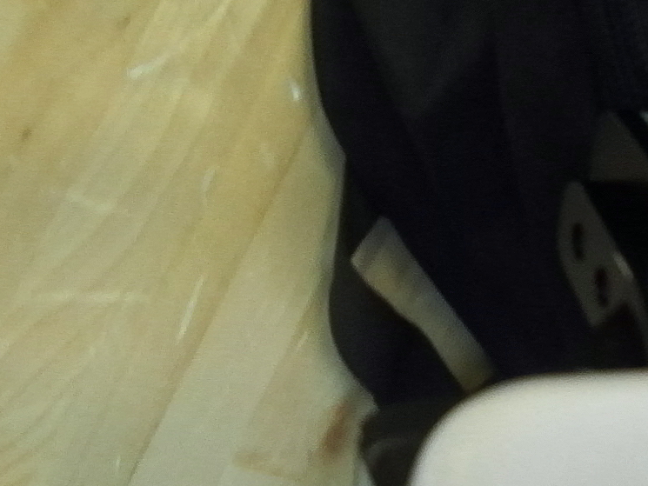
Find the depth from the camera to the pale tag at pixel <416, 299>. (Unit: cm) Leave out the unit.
29.6
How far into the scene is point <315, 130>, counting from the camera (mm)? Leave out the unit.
264
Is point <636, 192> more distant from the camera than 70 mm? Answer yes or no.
yes
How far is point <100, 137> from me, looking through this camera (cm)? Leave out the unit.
23.5
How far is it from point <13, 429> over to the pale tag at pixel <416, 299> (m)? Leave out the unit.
0.127
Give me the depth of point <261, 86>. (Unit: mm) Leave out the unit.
252
